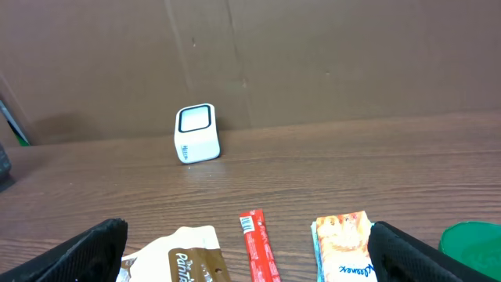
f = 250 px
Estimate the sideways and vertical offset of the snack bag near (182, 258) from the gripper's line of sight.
0.075 m to the left / 0.168 m down.

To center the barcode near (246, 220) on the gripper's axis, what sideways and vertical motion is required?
0.004 m to the left / 0.169 m down.

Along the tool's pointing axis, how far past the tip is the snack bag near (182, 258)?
~0.131 m.

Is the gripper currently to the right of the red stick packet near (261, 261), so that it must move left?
No.

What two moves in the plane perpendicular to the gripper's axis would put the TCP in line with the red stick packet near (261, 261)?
0.014 m to the right / 0.169 m down.

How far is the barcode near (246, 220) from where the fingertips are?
~0.258 m.

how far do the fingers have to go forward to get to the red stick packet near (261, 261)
~0.128 m.

